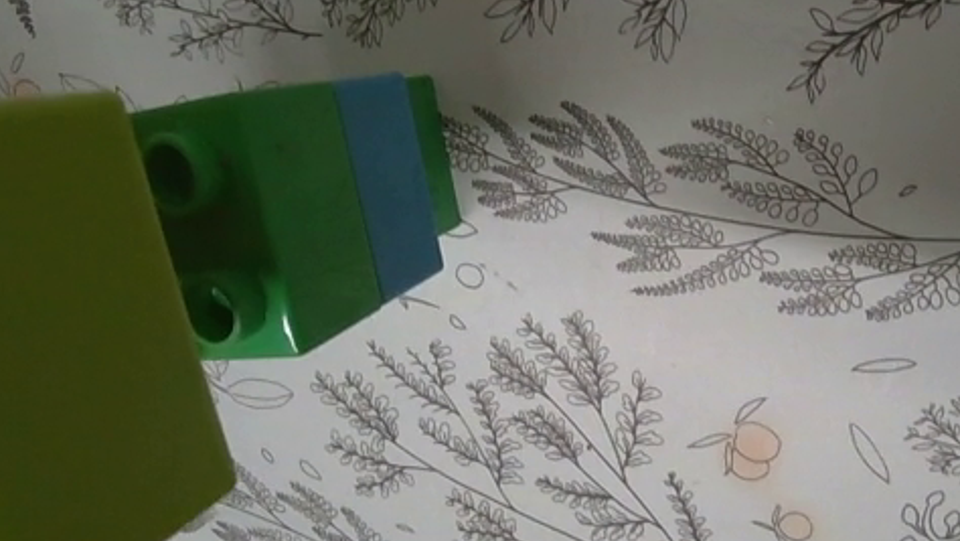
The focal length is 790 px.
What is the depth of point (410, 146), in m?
0.129
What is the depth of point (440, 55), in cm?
15.8
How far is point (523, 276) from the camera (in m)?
0.167
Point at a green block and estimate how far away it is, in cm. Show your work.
Position in the image: (248, 169)
Edges: (230, 93), (292, 355)
Apparent span = √((292 - 230)² + (355 - 93)²) = 269 px
Actual span ≈ 3.2 cm
Depth = focal length · actual span / apparent span = 790 · 3.2 / 269 = 9.4 cm
